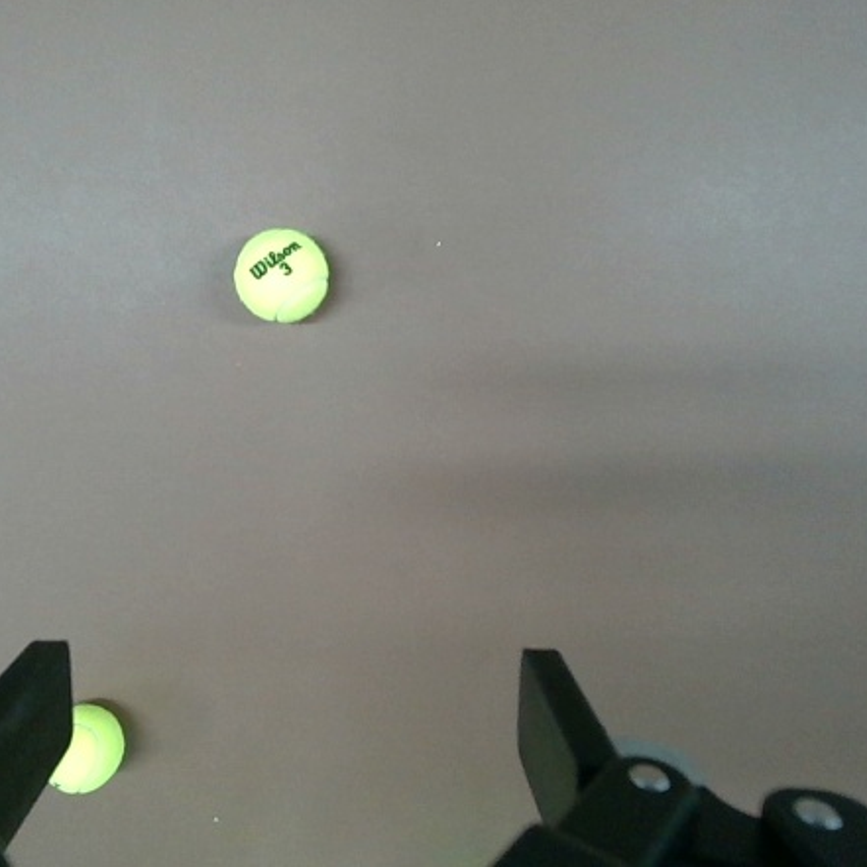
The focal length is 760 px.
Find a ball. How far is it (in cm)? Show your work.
Position in the image: (284, 268)
Opposite edges: (234, 275), (327, 275)
Size in the image = 327 - 234 = 93 px
True size ≈ 6.7 cm
Distance = focal length * true size / size in the image = 760 * 6.7 / 93 = 54.8 cm
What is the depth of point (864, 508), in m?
0.619
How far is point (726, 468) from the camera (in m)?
0.616
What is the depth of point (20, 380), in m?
0.616
